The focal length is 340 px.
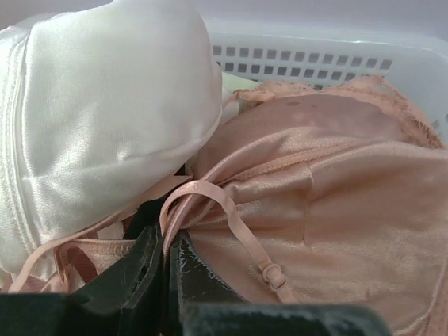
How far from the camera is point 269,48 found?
0.865 ft

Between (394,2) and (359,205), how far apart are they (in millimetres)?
148

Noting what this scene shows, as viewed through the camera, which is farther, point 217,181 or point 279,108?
point 279,108

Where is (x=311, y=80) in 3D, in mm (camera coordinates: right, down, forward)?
(68, -69, 281)

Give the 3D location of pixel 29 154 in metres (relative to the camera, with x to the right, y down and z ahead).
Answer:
(-0.067, -0.005, 0.110)

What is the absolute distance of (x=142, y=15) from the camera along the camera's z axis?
130 mm

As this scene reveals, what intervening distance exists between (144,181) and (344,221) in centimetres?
10.0

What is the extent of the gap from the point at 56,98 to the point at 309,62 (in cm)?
20.6

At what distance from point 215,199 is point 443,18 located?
0.692ft

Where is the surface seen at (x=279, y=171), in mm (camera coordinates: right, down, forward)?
(26, 2, 166)

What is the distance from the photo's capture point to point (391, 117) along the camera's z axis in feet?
0.673

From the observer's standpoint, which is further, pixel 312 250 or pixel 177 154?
pixel 312 250

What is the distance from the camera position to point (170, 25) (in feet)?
0.445

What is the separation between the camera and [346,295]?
162 mm

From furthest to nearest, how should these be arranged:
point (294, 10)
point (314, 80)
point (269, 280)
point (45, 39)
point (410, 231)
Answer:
point (314, 80) > point (294, 10) > point (410, 231) > point (269, 280) > point (45, 39)

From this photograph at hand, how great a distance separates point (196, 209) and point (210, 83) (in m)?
0.055

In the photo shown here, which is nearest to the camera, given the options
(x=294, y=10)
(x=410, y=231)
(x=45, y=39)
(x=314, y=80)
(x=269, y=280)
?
(x=45, y=39)

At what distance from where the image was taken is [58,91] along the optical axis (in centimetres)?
11.4

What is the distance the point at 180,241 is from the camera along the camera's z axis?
0.384 ft

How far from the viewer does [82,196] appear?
0.114 m

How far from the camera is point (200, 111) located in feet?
0.462

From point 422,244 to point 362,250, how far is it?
0.094ft

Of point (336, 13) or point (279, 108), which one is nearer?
point (279, 108)
